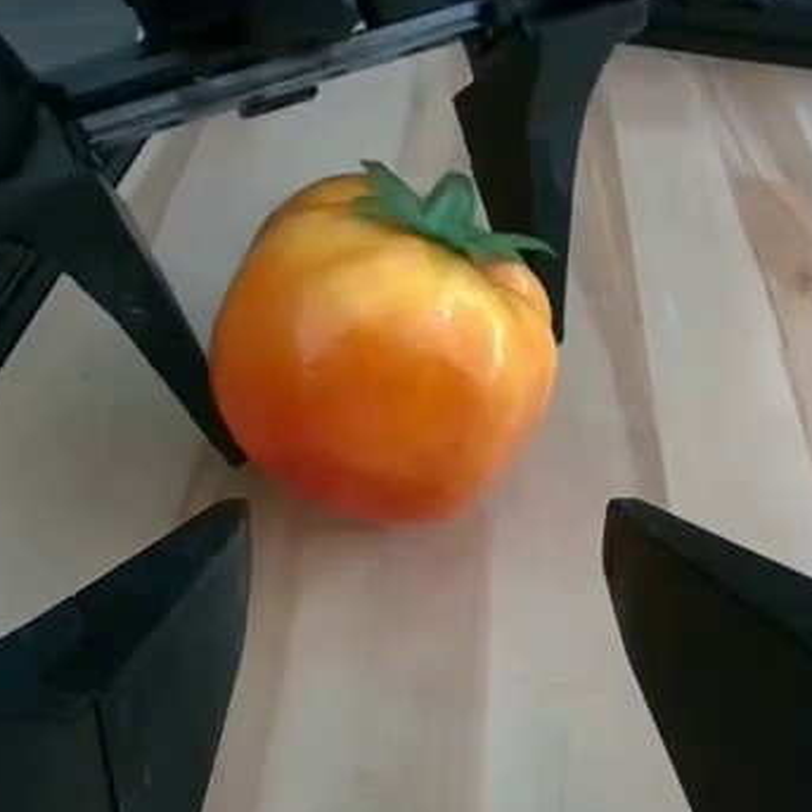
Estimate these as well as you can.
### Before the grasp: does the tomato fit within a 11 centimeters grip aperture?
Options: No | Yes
Yes

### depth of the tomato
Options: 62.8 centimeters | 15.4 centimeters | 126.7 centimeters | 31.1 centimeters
15.4 centimeters

